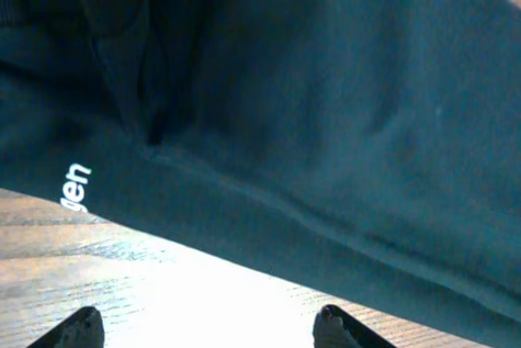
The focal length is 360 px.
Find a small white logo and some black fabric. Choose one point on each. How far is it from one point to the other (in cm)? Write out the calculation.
Small white logo: at (74, 192), depth ~ 15.8 cm
Black fabric: at (315, 136), depth ~ 17.1 cm
Offset across the image ~ 11.4 cm
Depth offset = 17.1 - 15.8 = 1.3 cm
Distance = sqrt(offset across the image**2 + depth offset**2) = sqrt(11.4**2 + 1.3**2) = 11.5 cm
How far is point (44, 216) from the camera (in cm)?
16.1
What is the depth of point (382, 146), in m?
0.172
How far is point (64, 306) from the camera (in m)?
0.170
